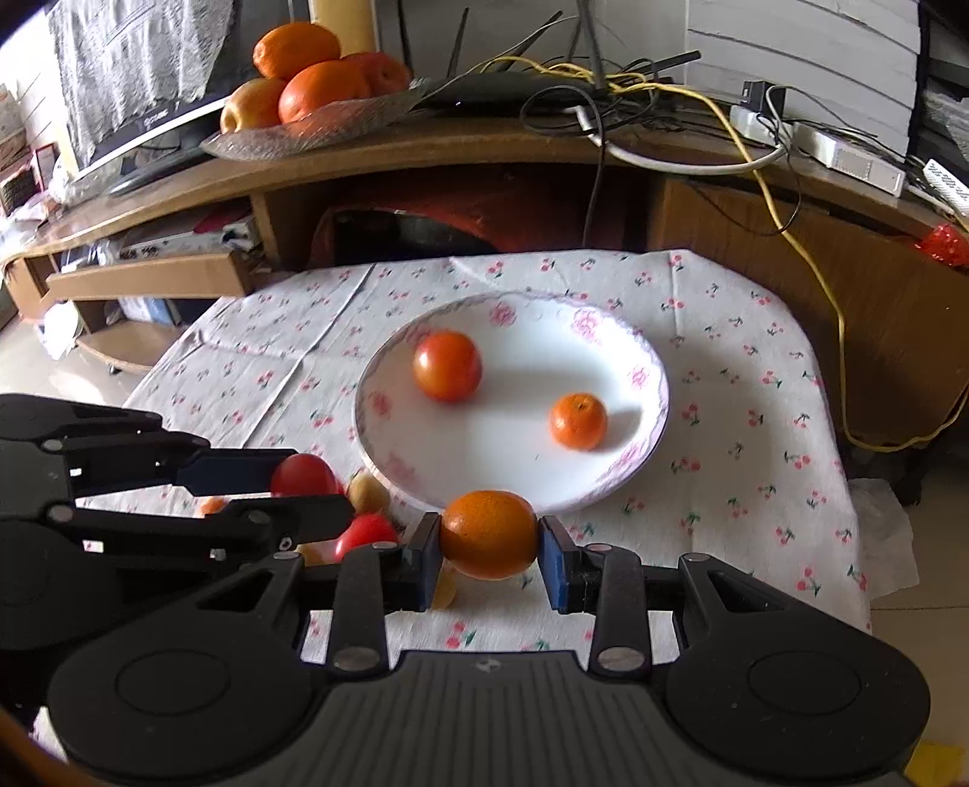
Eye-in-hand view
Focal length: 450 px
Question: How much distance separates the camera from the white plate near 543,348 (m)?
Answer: Approximately 0.305 m

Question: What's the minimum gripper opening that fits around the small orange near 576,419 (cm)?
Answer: Approximately 3.2 cm

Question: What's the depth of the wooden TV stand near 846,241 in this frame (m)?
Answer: Approximately 0.276 m

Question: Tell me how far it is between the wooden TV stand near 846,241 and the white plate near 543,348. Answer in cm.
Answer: Approximately 29.5 cm

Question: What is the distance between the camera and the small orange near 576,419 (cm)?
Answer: Approximately 23.7 cm

